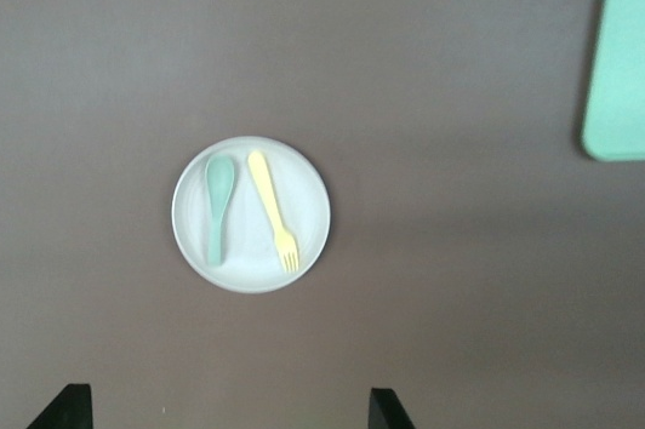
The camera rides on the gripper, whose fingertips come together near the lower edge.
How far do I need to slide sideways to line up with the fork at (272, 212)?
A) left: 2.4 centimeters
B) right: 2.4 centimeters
B) right: 2.4 centimeters
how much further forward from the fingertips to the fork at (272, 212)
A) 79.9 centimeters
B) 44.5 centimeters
B) 44.5 centimeters
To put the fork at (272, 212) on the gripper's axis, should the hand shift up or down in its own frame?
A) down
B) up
B) up
